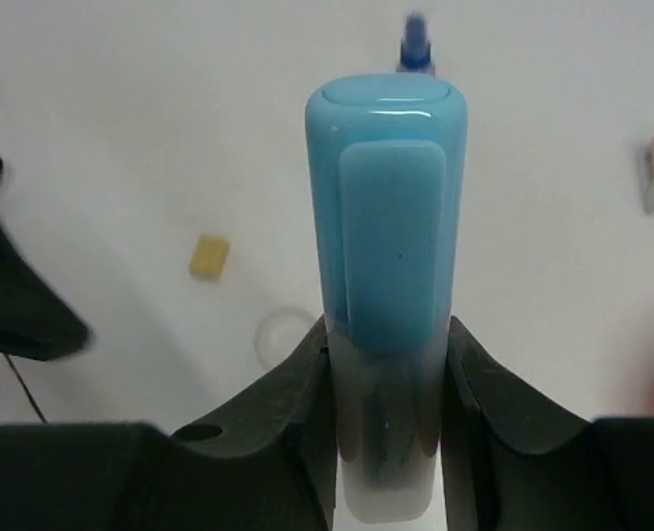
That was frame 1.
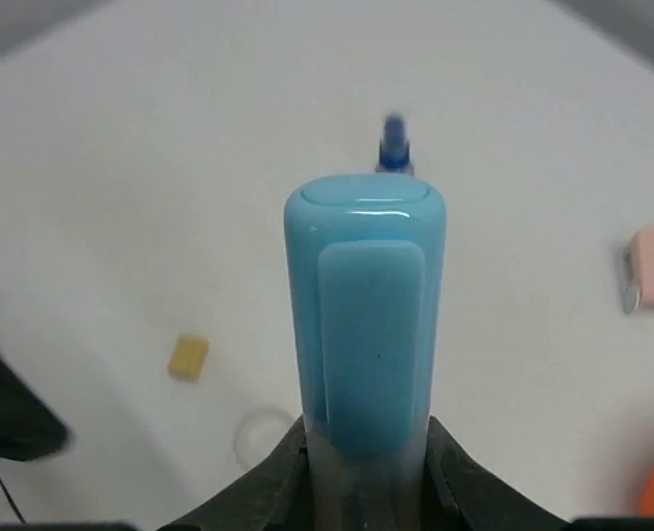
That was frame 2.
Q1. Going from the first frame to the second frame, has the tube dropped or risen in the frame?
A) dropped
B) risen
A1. A)

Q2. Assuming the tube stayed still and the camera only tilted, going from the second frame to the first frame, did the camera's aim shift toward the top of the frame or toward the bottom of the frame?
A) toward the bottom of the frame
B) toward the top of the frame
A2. A)

